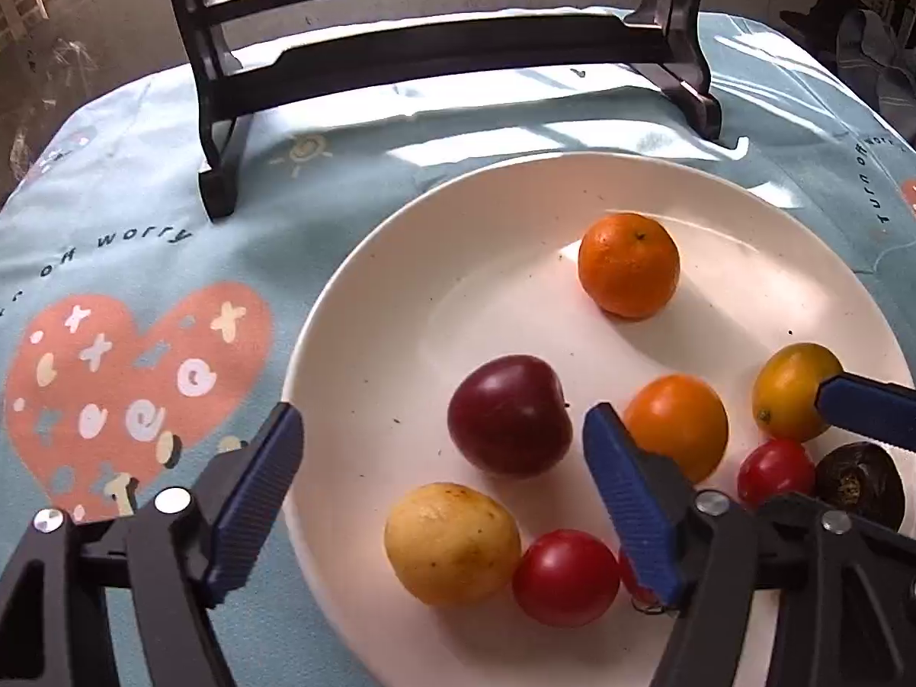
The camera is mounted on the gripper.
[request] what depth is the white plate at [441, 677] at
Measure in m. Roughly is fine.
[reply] Somewhere near 0.09 m.
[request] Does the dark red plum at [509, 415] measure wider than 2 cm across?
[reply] Yes.
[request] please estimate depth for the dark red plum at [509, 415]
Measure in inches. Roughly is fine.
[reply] That's 5 in.
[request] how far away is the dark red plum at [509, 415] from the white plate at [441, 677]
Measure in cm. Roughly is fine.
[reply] Just about 8 cm.
